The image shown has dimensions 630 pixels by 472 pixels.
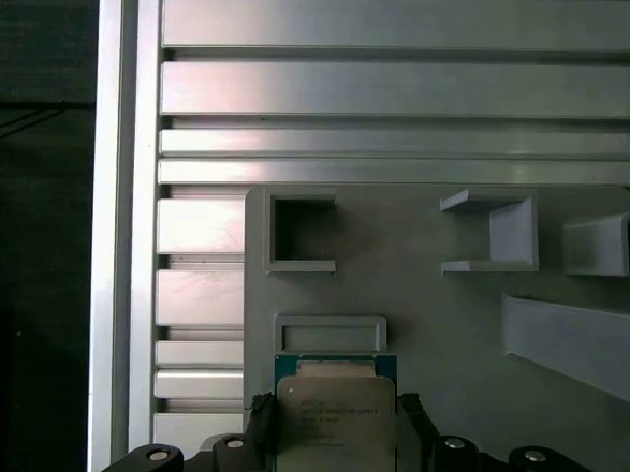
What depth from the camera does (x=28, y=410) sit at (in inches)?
40.66

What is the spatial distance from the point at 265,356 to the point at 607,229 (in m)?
0.182

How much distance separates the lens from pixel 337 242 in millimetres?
234

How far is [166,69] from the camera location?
244 mm

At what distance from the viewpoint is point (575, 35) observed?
249 millimetres

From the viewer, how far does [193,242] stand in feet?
0.783

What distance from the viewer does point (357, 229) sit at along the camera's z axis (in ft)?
0.769

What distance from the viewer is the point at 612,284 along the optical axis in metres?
0.236

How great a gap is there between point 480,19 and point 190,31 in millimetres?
169

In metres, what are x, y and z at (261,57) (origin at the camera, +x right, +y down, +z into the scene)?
(-0.032, -0.106, 0.252)

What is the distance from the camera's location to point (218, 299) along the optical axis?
237 mm

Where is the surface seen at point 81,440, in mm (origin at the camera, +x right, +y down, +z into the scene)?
(-582, 508, 1033)

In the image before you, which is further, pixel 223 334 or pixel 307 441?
pixel 223 334

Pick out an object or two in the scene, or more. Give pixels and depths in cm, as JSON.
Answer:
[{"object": "cpu", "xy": [337, 427], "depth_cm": 15.0}]

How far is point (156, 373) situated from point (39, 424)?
3.512ft

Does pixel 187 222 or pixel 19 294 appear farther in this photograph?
pixel 19 294

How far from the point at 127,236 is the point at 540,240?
0.761 ft

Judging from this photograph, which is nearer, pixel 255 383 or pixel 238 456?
pixel 238 456
